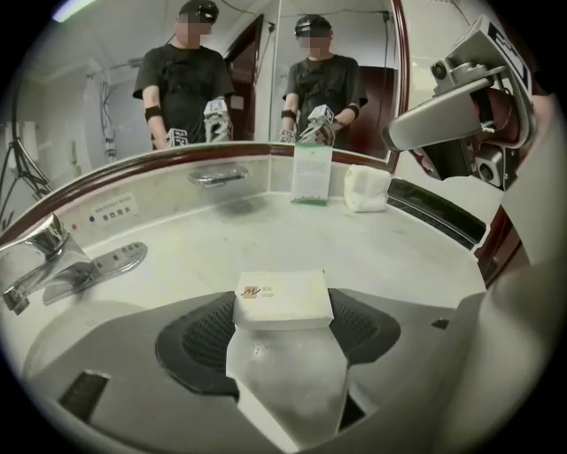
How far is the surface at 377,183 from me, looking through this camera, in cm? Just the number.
31
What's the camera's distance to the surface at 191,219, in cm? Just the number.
24
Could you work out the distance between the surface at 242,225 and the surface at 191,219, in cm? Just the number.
11
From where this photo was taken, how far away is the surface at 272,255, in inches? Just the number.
7
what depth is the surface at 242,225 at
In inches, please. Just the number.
9
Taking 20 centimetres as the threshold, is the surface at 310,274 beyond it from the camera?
no
